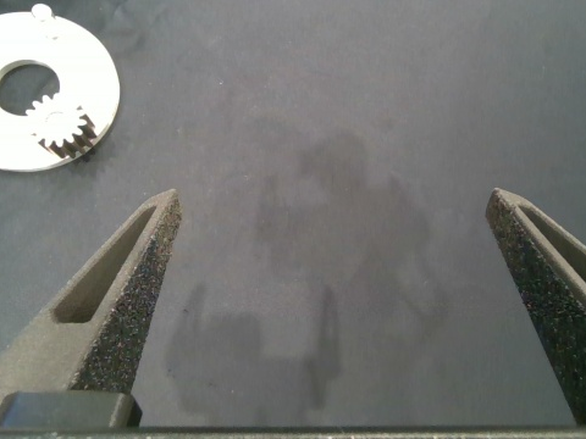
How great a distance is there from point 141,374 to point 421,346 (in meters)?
0.220

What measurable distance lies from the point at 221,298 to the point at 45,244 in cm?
13.9

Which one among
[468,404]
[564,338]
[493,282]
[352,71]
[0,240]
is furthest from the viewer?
[352,71]

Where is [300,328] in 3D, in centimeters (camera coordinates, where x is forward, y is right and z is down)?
(31.4, 0.6, 8.7)

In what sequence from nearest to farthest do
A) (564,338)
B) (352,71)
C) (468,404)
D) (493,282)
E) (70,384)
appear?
(70,384)
(564,338)
(468,404)
(493,282)
(352,71)

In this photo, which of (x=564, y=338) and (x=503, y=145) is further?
(x=503, y=145)

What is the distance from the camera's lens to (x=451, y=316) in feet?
1.094

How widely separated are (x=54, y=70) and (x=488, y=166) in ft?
1.278

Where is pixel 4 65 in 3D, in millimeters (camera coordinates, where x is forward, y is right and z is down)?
(319, -232, -124)

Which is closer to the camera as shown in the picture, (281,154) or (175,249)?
(175,249)

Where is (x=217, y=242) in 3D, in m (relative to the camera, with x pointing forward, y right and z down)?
(0.320, -0.060, 0.018)

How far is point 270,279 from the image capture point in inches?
12.55

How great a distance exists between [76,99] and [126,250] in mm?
282

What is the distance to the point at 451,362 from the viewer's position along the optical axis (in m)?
0.325

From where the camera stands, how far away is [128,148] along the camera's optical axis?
0.326 meters

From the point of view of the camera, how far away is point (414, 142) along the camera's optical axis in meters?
0.365

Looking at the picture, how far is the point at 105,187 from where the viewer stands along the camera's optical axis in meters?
0.317

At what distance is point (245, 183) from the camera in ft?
1.094

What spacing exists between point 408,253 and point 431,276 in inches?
1.10

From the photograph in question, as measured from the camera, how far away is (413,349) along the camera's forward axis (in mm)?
323

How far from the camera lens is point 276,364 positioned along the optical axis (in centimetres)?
30.5

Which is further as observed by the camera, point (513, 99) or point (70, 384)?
point (513, 99)

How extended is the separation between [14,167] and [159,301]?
0.151 m
